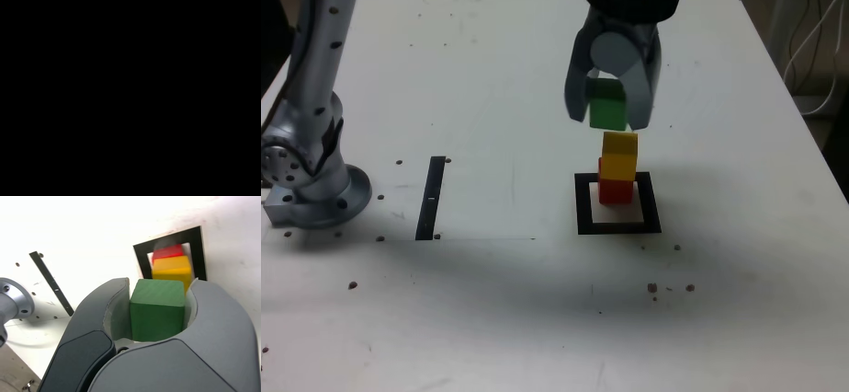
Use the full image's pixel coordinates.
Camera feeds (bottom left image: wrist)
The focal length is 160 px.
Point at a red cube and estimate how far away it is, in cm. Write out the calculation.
Pixel: (167, 251)
Edges: (152, 256), (182, 249)
Size in the image = sqrt((182 - 152)^2 + (256 - 249)^2) = 31 px
Actual size ≈ 4.1 cm
Depth = focal length * actual size / size in the image = 160 * 4.1 / 31 = 21.2 cm
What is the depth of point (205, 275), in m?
0.245
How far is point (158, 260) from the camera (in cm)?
20.3
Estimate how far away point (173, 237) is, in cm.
22.5
